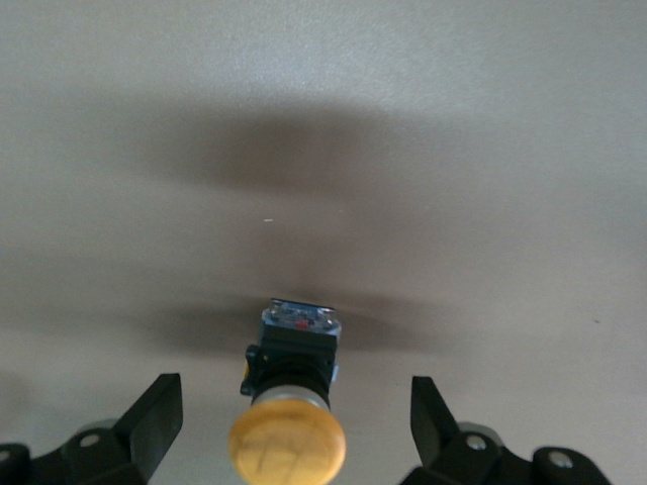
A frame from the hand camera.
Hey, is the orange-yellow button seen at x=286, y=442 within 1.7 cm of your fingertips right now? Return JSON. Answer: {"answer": false}
